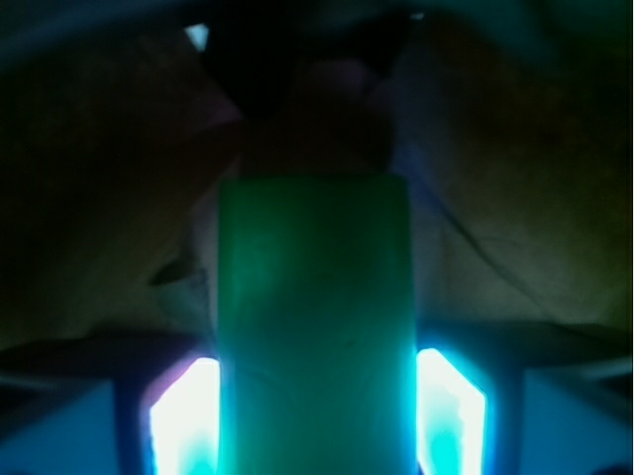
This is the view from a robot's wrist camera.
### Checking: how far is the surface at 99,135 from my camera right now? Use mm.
67 millimetres.

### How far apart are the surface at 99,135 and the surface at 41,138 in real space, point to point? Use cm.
1.3 centimetres.

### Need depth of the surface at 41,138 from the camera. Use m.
0.066 metres.

